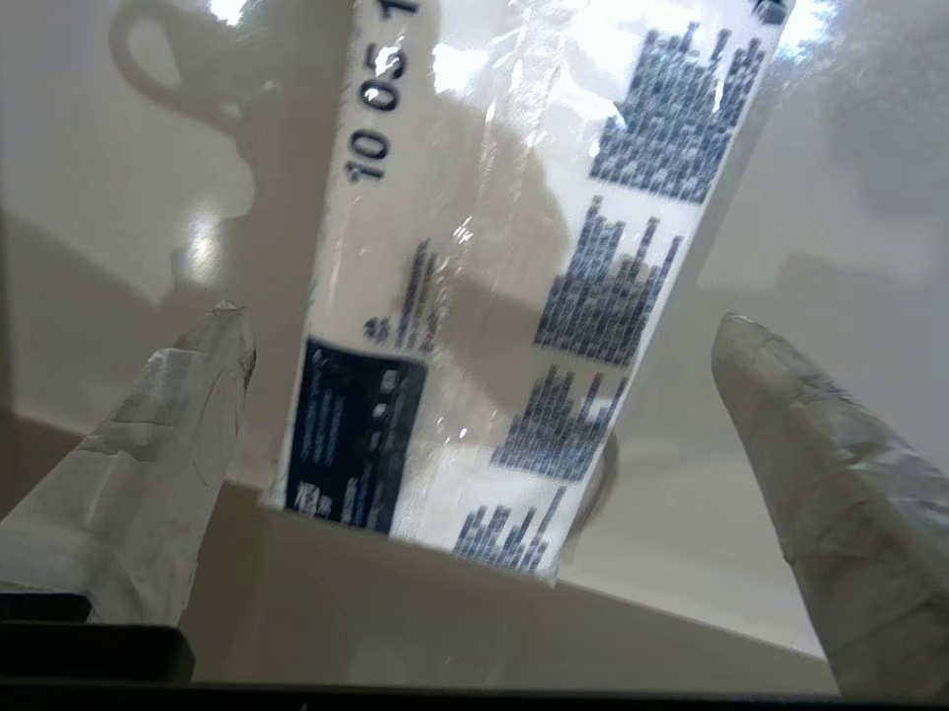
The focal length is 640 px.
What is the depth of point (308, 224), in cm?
22.5
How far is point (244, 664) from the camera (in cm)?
21.2
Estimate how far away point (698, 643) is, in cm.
26.6
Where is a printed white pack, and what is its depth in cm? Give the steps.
Location: (542, 115)
Opposite edges: (322, 227), (669, 290)
Size in pixels = √((669 - 322)² + (290 - 227)²) = 353 px
Physical size ≈ 10.4 cm
Depth = focal length × physical size / size in pixels = 640 × 10.4 / 353 = 18.9 cm
